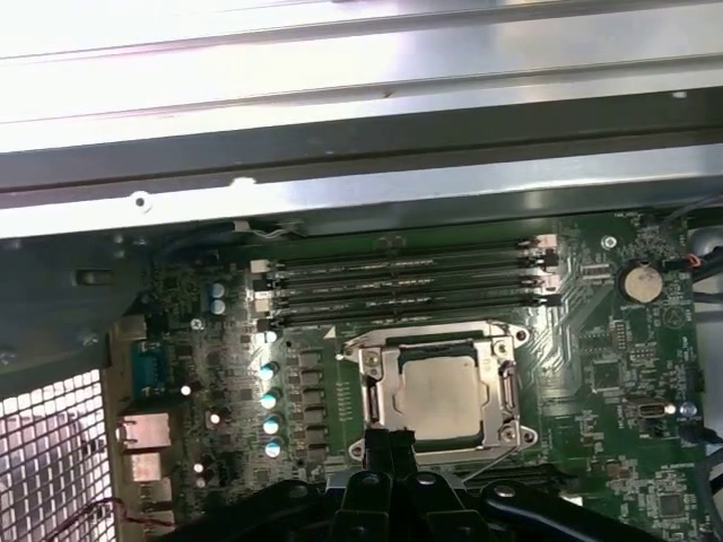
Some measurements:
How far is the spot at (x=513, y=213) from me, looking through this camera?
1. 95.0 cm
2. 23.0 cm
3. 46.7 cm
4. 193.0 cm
2
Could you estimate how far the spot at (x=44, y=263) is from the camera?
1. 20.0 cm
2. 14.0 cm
2
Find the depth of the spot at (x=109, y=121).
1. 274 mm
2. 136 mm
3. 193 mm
1
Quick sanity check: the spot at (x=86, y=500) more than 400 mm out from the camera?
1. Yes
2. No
2
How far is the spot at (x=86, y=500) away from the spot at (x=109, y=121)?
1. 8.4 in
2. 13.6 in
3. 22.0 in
1
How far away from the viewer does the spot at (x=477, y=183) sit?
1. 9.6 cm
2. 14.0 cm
1
